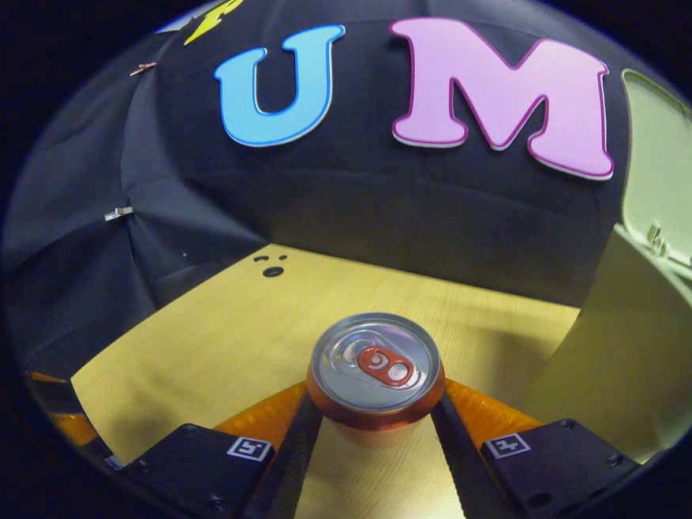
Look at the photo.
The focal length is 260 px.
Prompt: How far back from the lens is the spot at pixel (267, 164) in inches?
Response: 20.6in.

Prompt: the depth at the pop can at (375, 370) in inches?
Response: 3.7in.

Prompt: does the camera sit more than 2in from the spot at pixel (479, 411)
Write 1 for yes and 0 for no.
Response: 1

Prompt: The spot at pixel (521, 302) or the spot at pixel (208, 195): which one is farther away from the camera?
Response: The spot at pixel (208, 195).

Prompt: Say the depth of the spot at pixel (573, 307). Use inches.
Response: 15.3in.

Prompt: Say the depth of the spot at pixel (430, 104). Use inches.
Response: 12.0in.

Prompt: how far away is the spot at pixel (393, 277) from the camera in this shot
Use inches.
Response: 23.1in.

